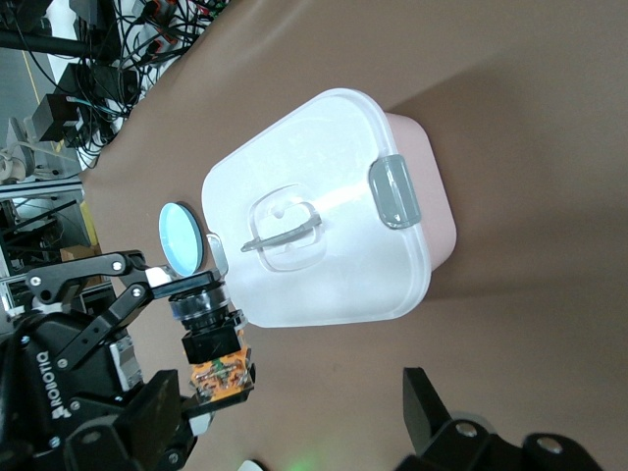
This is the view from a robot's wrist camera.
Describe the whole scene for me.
A white-lidded plastic container with a pale pink body and a grey clip sits on a brown surface, with a light blue round object beside it. Black robot arm parts reach in from the lower left, and another black part shows at the lower right. Tangled cables and equipment fill the upper left corner.
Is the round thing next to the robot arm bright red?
No, it's light blue.
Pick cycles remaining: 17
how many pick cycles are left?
17 pick cycles
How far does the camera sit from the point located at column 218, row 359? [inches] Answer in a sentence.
In this image, the depth of the point located at column 218, row 359 is roughly 9.0 inches.
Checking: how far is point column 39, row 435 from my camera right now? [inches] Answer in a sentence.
The camera sees point column 39, row 435 at a depth of 9.0 inches.
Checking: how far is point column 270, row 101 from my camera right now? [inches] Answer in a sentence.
Looking through the camera, point column 270, row 101 is about 25.2 inches away.
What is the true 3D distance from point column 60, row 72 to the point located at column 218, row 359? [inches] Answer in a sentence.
Point column 60, row 72 and the point located at column 218, row 359 sit about 54.2 inches from each other.
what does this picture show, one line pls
A lidded plastic storage container on a brown surface next to black robotic hardware, with a mess of cables in the background.
